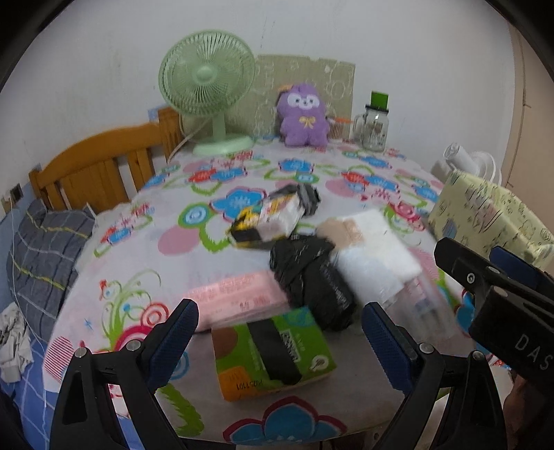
1. Of the green fan seen at (x=208, y=87) and the crumpled black bag seen at (x=312, y=277), which is a longer way from the camera?
the green fan
2. Which is further into the scene, the white folded cloth seen at (x=374, y=249) or the green tissue pack seen at (x=274, y=350)?
the white folded cloth
3. Who is nearer to the camera, the flowered tablecloth seen at (x=139, y=249) or the yellow-black pack seen at (x=270, y=218)?
the yellow-black pack
4. Depth estimate for the pink pack seen at (x=239, y=298), please. Answer in centimetres.
17.0 centimetres
